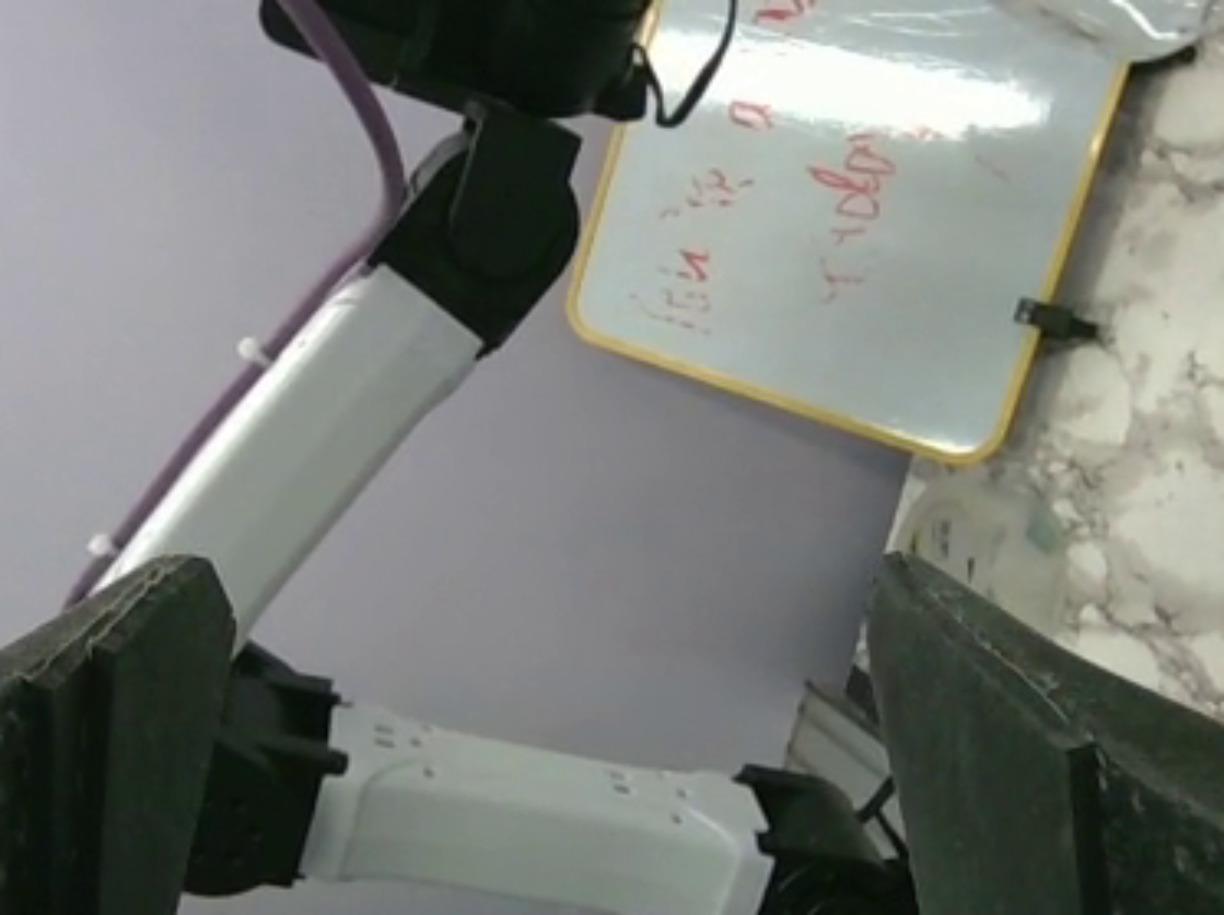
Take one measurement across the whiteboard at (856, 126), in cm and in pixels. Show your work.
True size: about 22.1 cm
Endpoints: (717, 80), (1082, 201)
Size in the image = sqrt((1082 - 717)^2 + (201 - 80)^2) = 385 px
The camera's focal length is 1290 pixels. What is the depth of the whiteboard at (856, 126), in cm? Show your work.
Distance from the camera = focal length * true size / size in the image = 1290 * 22.1 / 385 = 74.0 cm
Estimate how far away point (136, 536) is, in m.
0.47
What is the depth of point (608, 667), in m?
0.87
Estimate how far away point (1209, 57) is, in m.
0.64
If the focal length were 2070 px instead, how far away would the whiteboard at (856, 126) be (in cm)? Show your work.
Distance from the camera = focal length * true size / size in the image = 2070 * 22.1 / 385 = 118.8 cm
